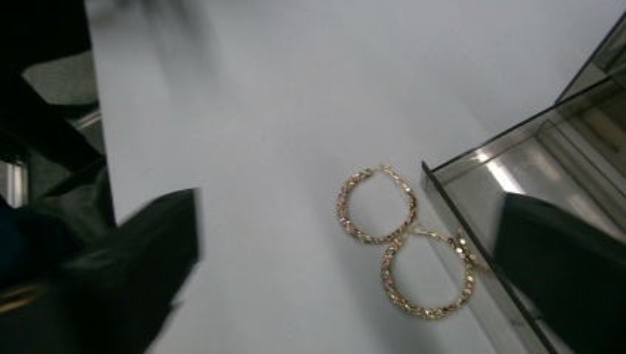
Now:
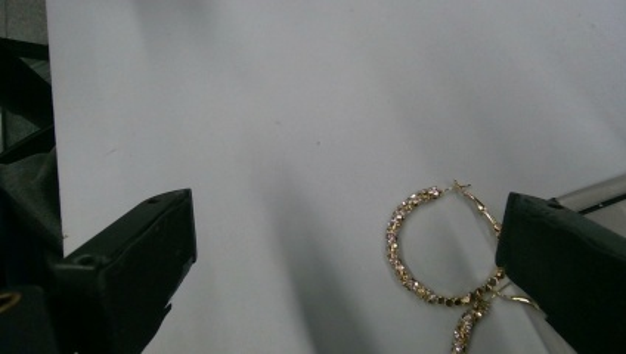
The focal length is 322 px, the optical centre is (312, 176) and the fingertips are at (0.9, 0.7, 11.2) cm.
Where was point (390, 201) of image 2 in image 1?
[340, 181]
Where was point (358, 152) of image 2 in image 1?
[317, 152]
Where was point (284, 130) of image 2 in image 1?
[268, 143]
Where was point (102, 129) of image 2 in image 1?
[143, 152]
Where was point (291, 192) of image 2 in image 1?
[274, 184]
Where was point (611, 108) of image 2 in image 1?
[478, 108]
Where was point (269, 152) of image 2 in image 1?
[258, 159]
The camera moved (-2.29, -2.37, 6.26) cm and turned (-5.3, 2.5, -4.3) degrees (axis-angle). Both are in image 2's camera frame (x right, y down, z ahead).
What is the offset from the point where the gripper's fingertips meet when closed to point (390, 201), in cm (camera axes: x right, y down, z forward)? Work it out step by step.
Same point in image 1: (340, 181)
Lens distortion: small
With the camera's turn undone = (340, 181) rotated by (5.3, -2.5, 4.3) degrees = (327, 153)
Disparity in x = 327 - 390 = -63 px
Pixels from centre = 327 - 312 = 15 px
Depth = (focal length * move right - pixels from centre * move ahead) / disparity = (322 * (-2.29) - 15 * 6.26) / (-63) = (-737.38 - 93.9) / (-63) = -831.28 / (-63) = 13.2 cm
Right of the camera = (x - centre x) * depth / focal length = (390 - 312) * 13.2 / 322 = 3.2 cm
Down from the camera = (y - centre y) * depth / focal length = (201 - 176) * 13.2 / 322 = 1.0 cm
Offset = (right, down, depth) - fingertips = (3.2, 1.0, 13.2) - (0.9, 0.7, 11.2) = (2.3, 0.3, 2.0) cm
Is that point where the fingertips would close? no
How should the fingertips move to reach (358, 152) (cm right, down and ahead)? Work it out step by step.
Same point in image 1: (317, 152)
Lens distortion: small
With the camera's turn undone = (317, 152) rotated by (5.3, -2.5, 4.3) degrees = (306, 122)
Disparity in x = 306 - 358 = -52 px
Pixels from centre = 306 - 312 = -6 px
Depth = (focal length * move right - pixels from centre * move ahead) / disparity = (322 * (-2.29) - (-6) * 6.26) / (-52) = (-737.38 - (-37.56)) / (-52) = -699.82 / (-52) = 13.5 cm
Right of the camera = (x - centre x) * depth / focal length = (358 - 312) * 13.5 / 322 = 1.9 cm
Down from the camera = (y - centre y) * depth / focal length = (152 - 176) * 13.5 / 322 = -1.0 cm
Offset = (right, down, depth) - fingertips = (1.9, -1.0, 13.5) - (0.9, 0.7, 11.2) = (1.0, -1.7, 2.3) cm
Is that point where the fingertips would close? no
